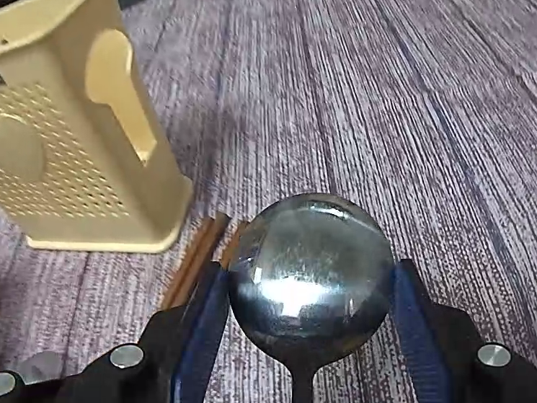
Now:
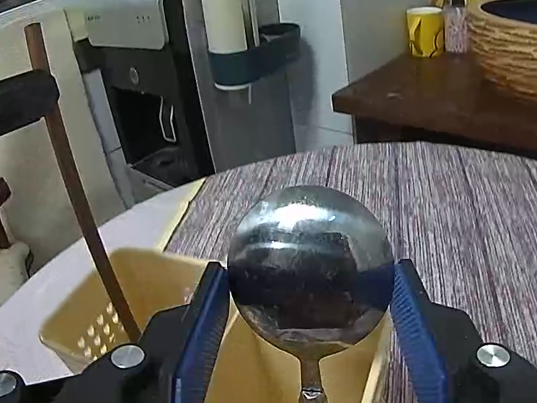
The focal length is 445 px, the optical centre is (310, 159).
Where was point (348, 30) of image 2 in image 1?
out of view
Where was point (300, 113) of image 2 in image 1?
out of view
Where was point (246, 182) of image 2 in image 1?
hidden
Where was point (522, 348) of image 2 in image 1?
[330, 83]
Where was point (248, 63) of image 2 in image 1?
out of view
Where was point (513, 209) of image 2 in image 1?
out of view
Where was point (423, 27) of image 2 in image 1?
out of view
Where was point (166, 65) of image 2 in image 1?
out of view
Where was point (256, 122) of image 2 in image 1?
out of view
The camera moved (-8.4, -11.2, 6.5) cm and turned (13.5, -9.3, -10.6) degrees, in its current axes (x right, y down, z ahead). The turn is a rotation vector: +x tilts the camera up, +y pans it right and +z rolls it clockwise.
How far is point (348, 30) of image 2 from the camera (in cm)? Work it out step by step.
Match in image 1: out of view, so can't triangulate
Depth by eye ≈ 83.9 cm
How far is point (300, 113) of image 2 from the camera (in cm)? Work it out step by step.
Match in image 1: out of view, so can't triangulate
Depth by eye ≈ 99.6 cm
